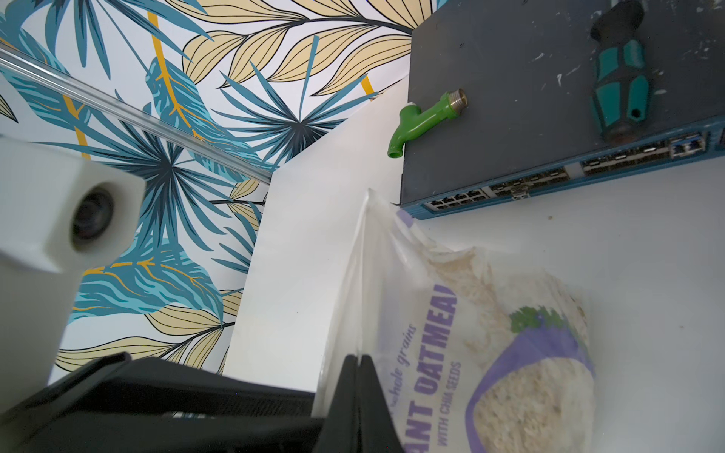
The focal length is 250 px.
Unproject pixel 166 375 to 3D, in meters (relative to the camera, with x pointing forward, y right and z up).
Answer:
(0.093, -0.070, -0.052)

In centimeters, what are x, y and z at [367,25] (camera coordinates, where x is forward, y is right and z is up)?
(42.0, 1.8, 30.4)

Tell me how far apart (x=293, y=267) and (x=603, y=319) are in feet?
1.596

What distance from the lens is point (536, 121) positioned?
0.725ft

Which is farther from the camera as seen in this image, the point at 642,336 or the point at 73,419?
the point at 642,336

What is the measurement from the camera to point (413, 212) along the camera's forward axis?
0.320 metres

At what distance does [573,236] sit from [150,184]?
883 millimetres

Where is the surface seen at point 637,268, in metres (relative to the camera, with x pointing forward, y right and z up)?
(0.181, 0.200, -0.031)

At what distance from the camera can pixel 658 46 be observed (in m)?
0.175

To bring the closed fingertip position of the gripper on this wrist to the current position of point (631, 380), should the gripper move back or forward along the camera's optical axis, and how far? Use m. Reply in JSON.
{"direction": "forward", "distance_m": 0.073}

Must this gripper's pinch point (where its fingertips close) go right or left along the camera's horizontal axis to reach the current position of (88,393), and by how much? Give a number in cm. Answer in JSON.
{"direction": "left", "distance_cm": 8.6}

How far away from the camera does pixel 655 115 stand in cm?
16.5

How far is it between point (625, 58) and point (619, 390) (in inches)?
8.03

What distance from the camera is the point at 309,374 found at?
16.00 inches

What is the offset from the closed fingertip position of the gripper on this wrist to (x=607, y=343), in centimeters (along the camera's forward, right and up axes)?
(8.6, 17.8, -2.9)

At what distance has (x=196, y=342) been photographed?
2.285 ft

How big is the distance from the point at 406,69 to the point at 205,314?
771 mm

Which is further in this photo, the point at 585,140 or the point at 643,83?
the point at 585,140

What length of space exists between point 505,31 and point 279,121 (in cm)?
52.3

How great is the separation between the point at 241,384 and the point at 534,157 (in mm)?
250

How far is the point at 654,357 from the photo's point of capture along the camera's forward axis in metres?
0.164

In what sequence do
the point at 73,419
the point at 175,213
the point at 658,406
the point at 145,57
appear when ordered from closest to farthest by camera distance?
the point at 73,419
the point at 658,406
the point at 145,57
the point at 175,213

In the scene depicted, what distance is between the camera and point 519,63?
9.83 inches

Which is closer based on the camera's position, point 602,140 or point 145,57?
point 602,140

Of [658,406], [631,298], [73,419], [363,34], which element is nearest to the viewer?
[73,419]

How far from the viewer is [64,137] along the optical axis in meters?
0.592

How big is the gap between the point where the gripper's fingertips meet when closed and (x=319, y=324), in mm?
355
